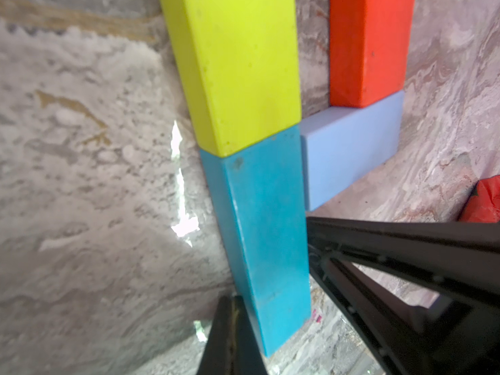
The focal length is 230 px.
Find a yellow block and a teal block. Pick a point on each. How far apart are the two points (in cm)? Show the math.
Yellow block: at (230, 20), depth ≈ 4.9 cm
Teal block: at (255, 180), depth ≈ 6.6 cm
Gap in the image plane ≈ 3.3 cm
Depth gap = 6.6 - 4.9 = 1.7 cm
Distance = √(gap in the image plane² + depth gap²) = √(3.3² + 1.7²) = 3.7 cm
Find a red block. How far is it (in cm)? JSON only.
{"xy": [372, 4], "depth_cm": 7.2}
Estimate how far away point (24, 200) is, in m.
0.051
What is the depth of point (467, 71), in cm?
16.6
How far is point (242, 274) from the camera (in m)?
0.081
